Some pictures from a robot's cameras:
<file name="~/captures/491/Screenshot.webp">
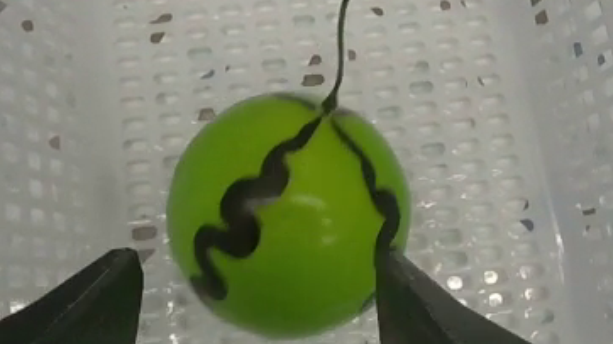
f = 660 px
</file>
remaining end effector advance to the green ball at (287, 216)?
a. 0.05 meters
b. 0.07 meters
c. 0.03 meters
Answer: c
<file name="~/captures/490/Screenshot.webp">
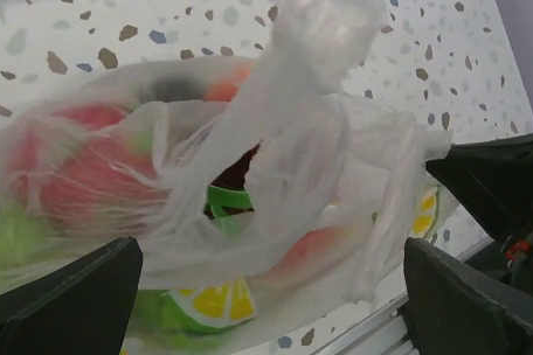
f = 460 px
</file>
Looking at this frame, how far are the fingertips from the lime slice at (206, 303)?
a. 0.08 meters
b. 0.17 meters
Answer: b
